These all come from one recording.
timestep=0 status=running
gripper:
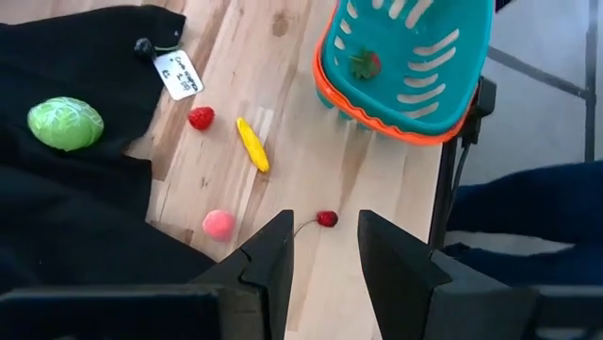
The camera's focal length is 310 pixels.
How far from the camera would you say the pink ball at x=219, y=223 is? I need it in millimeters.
Depth: 304 mm.
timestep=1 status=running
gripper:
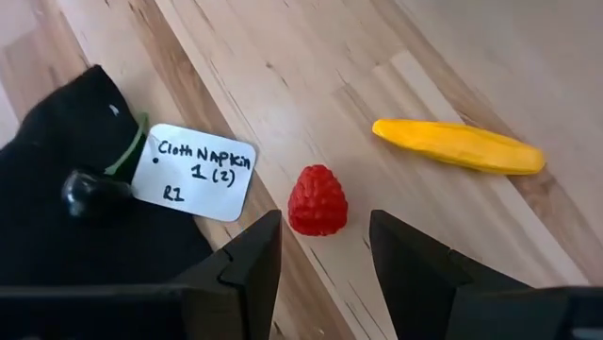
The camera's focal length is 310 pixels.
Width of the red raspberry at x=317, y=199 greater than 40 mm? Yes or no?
No
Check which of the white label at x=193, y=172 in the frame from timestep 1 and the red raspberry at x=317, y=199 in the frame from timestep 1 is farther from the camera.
The white label.
